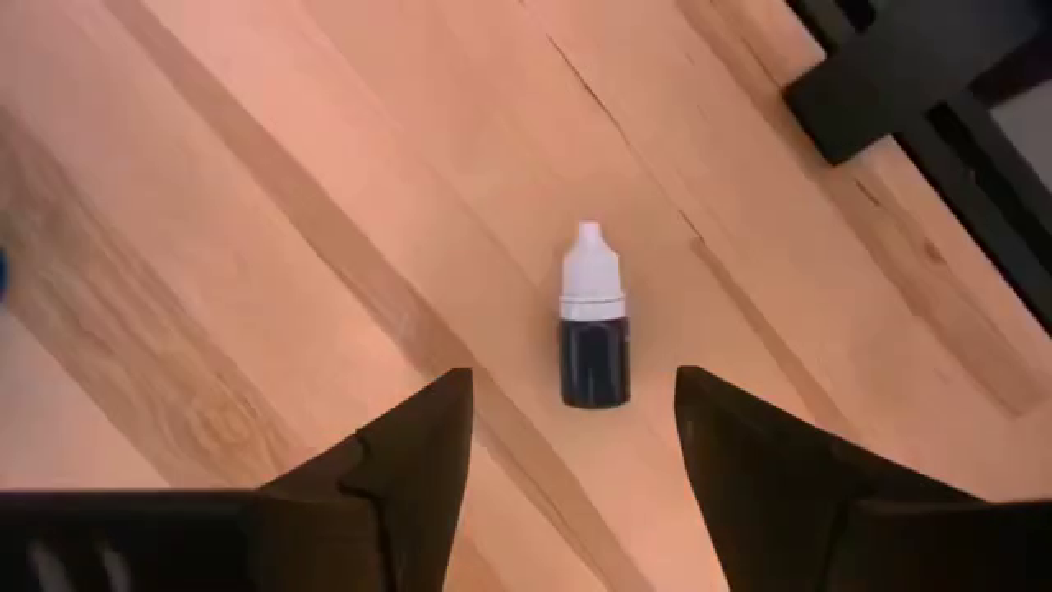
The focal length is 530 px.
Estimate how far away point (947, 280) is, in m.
0.14
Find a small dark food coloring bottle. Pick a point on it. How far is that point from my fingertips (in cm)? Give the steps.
Where the fingertips would meet: pixel (579, 394), depth ≈ 11.0 cm
Small dark food coloring bottle: pixel (594, 323), depth ≈ 13.7 cm
Ahead = object depth - fingertip depth = 13.7 - 11.0 = 2.7 cm
Right of the fingertips ≈ 0.6 cm
Down from the fingertips ≈ -1.3 cm
Distance = √(ahead² + right² + down²) = √(2.7² + 0.6² + (-1.3)²) = 3.1 cm
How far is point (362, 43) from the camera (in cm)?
14.8
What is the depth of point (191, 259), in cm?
16.0
